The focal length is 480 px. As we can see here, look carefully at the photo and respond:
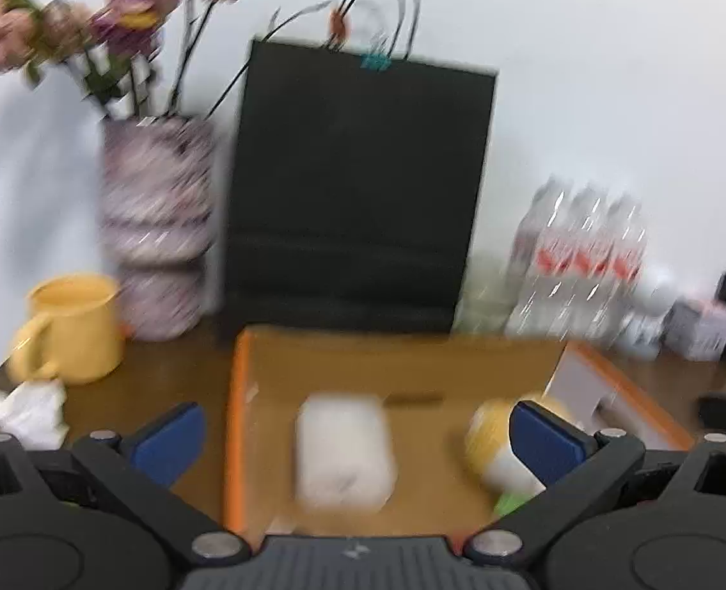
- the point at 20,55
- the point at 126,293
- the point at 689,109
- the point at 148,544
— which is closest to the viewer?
the point at 148,544

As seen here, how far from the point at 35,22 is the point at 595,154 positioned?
676 mm

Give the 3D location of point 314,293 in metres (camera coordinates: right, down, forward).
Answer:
(-0.050, -0.002, 0.494)

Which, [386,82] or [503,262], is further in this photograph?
[503,262]

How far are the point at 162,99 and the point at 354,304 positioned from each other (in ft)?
1.108

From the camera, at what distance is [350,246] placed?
18.96 inches

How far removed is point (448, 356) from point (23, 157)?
1.930ft

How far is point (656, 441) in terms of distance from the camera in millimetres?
326

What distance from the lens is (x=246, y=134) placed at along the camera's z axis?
431 mm

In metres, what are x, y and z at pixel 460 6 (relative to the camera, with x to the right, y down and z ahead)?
(0.121, -0.352, 0.499)

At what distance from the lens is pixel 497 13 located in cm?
50.5

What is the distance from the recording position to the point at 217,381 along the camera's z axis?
44.6 centimetres

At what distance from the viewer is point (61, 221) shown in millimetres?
539

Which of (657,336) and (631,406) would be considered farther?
(657,336)

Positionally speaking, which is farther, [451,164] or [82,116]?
[82,116]

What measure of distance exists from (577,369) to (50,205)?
665 mm

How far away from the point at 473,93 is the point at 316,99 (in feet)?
0.508

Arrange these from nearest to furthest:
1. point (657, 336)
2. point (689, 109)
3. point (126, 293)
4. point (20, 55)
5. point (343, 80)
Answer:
point (20, 55)
point (343, 80)
point (126, 293)
point (689, 109)
point (657, 336)

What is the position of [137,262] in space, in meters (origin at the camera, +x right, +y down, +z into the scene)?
(-0.229, -0.033, 0.448)

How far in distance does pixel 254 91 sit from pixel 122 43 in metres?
0.141

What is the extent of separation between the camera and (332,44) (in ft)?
1.456

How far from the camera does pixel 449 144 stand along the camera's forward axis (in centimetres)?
45.4

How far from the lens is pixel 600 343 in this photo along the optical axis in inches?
25.63
